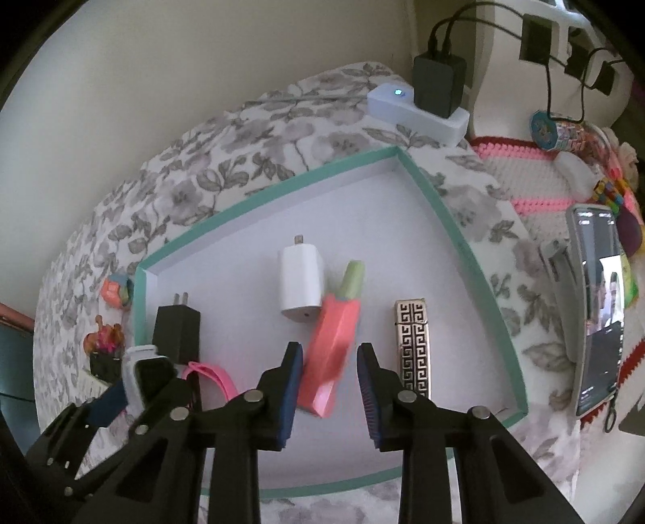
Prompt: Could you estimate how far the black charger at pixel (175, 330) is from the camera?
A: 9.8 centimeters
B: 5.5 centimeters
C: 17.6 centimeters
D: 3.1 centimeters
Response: C

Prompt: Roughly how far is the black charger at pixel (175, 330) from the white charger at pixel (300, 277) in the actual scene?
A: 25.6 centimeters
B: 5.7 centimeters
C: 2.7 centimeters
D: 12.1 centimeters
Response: D

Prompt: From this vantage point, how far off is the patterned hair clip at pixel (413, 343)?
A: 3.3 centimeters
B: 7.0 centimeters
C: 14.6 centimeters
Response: C

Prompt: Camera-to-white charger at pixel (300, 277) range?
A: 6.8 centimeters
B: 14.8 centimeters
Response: B

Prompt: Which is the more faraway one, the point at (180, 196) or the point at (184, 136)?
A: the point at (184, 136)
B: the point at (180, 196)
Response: A

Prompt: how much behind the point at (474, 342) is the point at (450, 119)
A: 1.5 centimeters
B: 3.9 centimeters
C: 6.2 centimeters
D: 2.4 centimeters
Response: B

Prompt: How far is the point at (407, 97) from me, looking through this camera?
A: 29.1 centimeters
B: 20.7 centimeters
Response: B

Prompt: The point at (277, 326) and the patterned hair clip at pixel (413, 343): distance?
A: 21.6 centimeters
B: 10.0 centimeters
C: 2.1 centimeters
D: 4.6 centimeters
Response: B

